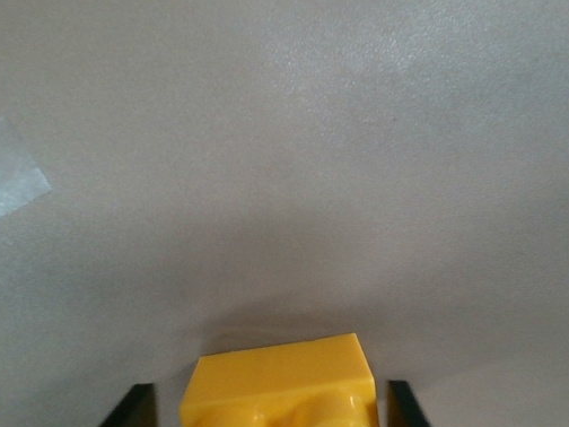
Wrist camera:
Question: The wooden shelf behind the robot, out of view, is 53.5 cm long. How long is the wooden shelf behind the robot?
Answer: 53.5 cm

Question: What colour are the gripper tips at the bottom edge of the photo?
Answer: The gripper tips are black.

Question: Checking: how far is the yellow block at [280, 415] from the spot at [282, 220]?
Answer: 0.068 m.

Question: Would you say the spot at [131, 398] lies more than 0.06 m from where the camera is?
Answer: Yes.

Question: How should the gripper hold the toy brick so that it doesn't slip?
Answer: Close the jaws evenly on its two flat opposite sides and keep a steady, gentle grip.

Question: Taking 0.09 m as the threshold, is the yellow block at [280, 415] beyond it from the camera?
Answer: Yes.

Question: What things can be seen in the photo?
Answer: A toy brick, gripper tips, a clear or whitish scrap, and a plain surface.

